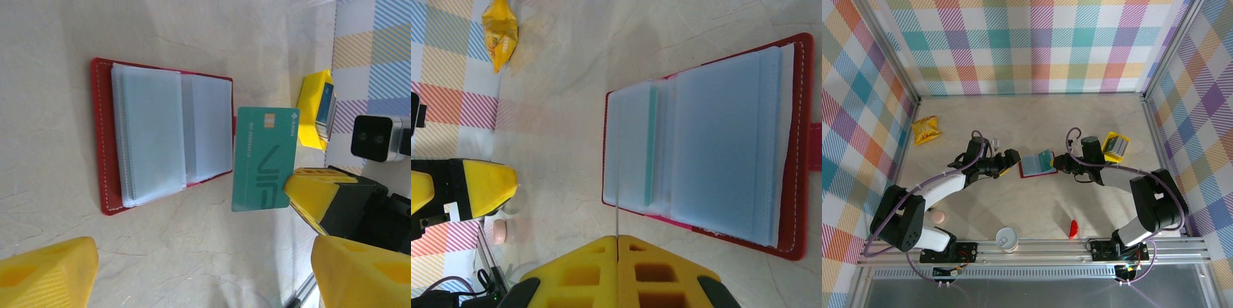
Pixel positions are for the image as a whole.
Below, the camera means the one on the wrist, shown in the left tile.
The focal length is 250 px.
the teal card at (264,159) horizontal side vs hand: right
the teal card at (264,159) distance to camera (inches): 8.0
